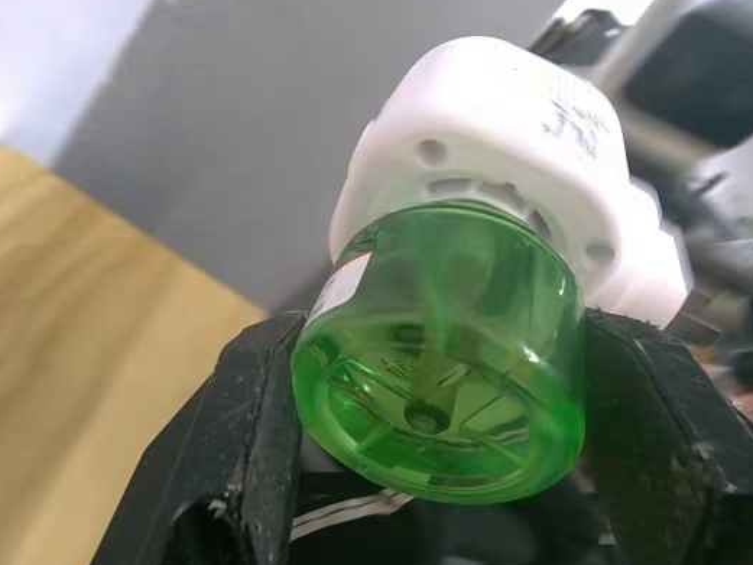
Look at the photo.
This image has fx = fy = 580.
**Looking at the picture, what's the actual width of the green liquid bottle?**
around 4.1 centimetres

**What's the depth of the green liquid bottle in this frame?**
around 7.7 centimetres

